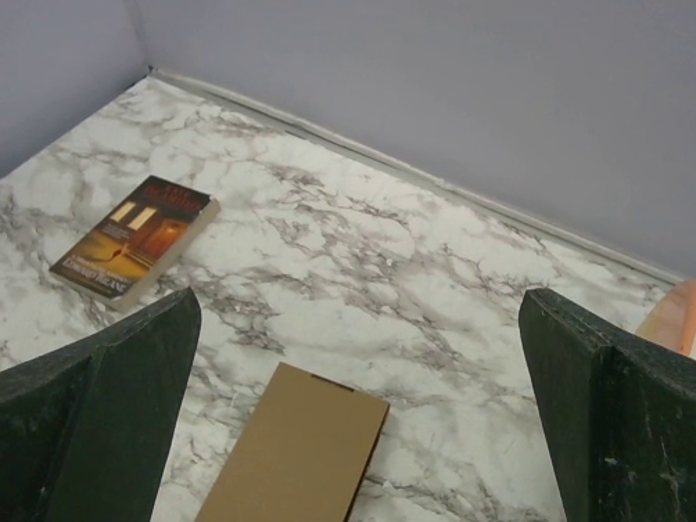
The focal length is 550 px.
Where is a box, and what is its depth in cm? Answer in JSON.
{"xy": [277, 504], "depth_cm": 51.3}
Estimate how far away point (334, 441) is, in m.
0.551
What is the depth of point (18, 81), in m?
0.835
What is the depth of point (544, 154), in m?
0.713
